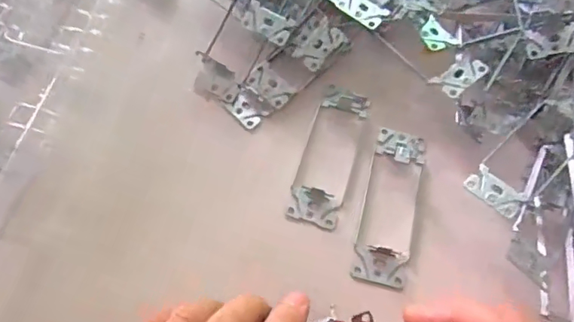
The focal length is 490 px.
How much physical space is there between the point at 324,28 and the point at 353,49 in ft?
0.11

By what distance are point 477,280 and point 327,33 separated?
0.609ft

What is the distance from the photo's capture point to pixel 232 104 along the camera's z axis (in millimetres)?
348

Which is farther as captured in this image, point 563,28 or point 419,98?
point 419,98

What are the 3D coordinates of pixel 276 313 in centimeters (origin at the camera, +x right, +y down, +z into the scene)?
(-0.5, 8.1, 25.8)

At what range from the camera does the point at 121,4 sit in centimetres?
36.9

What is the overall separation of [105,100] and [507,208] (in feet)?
0.91

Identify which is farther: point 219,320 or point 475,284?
point 475,284

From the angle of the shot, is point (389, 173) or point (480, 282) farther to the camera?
point (389, 173)

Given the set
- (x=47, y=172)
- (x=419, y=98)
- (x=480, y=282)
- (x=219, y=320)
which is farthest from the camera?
(x=419, y=98)

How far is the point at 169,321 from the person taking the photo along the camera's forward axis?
24.2 cm

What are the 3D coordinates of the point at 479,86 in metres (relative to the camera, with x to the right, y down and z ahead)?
(0.127, -0.050, 0.321)

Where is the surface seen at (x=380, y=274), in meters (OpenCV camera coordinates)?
(0.057, 0.070, 0.298)

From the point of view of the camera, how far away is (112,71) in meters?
0.36

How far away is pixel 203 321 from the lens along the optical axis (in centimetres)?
24.3

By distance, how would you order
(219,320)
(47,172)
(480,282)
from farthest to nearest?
(47,172) → (480,282) → (219,320)

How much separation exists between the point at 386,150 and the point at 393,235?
0.191 feet

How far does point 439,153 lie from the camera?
33.4cm

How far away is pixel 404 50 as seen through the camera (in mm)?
355

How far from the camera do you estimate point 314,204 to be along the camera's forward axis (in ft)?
1.03

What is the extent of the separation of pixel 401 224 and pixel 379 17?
0.14 m

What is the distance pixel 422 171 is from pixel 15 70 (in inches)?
11.02

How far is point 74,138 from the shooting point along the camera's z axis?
1.084 ft
